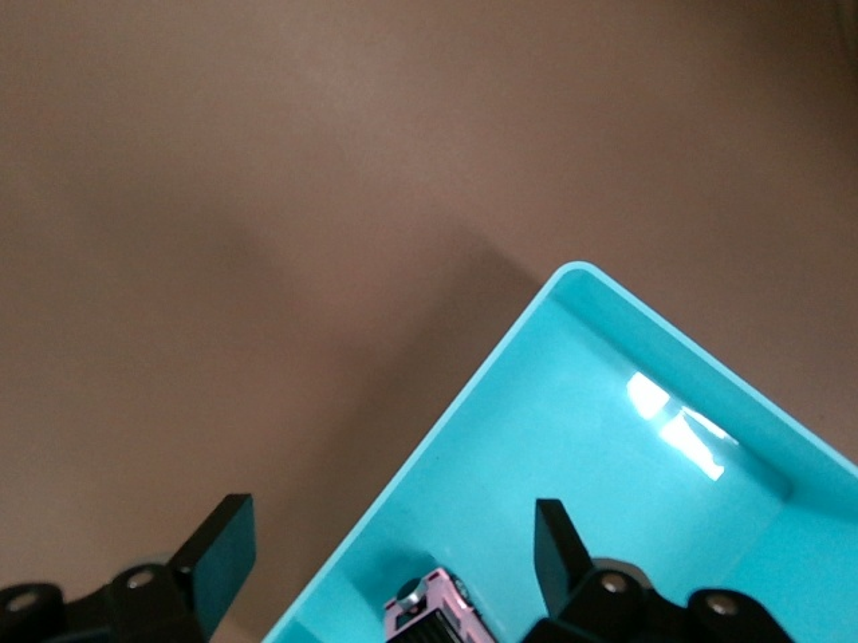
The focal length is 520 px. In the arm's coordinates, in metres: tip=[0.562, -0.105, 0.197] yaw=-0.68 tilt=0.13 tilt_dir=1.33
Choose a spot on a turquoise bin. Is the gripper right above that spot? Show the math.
Turquoise bin: at (597, 409)
Spot straight below the gripper: (430, 408)
Offset right in the image ~ 0.116 m
Offset up in the image ~ -0.002 m
Image right, in the arm's axes = (cos(yaw), sin(yaw)) = (cos(-0.68), sin(-0.68)) = (0.778, -0.629)
Image up, in the arm's axes = (-sin(yaw), cos(yaw)) = (0.629, 0.778)
Move = offset right * image right + offset up * image up = 0.116 * (0.778, -0.629) + (-0.002) * (0.629, 0.778) = (0.089, -0.075) m
Goal = tip + move = (0.562, -0.105) + (0.089, -0.075) = (0.651, -0.180) m
Length of the move = sqrt(0.089**2 + (-0.075)**2) = 0.116 m
Lined up (within 0.02 m)? 0.116 >= 0.02, so no
